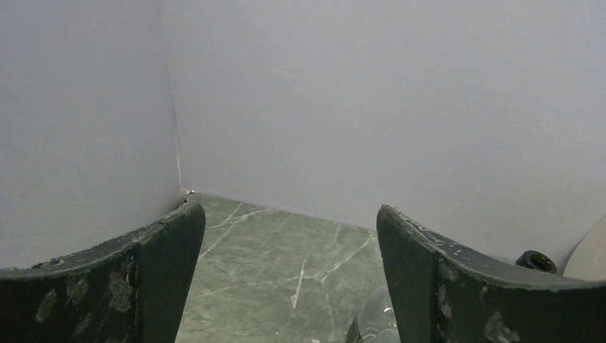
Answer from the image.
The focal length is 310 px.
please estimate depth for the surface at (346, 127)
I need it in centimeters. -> 57.9 centimetres
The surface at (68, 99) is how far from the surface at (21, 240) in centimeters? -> 16.5 centimetres
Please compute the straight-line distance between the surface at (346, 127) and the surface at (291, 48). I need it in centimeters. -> 17.0 centimetres
